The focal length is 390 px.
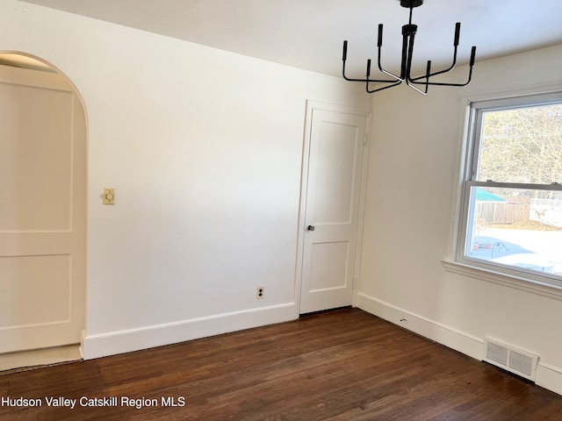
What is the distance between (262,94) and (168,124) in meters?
0.88

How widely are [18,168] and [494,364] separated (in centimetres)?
380

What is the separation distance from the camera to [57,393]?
7.72ft

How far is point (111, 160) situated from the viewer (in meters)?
2.72

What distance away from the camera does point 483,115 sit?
3.13m

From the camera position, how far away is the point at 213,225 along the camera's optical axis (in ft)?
10.5

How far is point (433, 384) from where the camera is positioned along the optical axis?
2.68 m

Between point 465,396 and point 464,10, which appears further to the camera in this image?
point 465,396

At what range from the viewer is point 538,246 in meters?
2.80

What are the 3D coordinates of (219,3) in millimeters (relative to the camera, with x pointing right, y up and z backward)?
(-351, 1189, -2217)

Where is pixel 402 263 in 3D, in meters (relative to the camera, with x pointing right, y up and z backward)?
(1.17, -0.51, -3.70)

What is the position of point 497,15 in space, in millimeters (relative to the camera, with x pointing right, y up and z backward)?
(1212, 1094, -2158)

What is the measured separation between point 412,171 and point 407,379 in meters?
1.81

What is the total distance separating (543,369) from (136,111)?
3407 mm

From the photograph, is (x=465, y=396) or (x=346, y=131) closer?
(x=465, y=396)

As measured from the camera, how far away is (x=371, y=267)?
4.03 metres

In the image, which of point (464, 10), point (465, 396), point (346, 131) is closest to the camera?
point (464, 10)

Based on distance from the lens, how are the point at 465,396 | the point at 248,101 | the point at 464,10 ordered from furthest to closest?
the point at 248,101 → the point at 465,396 → the point at 464,10

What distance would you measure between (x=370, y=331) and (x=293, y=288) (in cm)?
81

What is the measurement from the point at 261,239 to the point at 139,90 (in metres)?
1.56

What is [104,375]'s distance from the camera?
2570 millimetres

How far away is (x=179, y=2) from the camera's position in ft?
7.32

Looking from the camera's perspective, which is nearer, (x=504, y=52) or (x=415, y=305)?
(x=504, y=52)
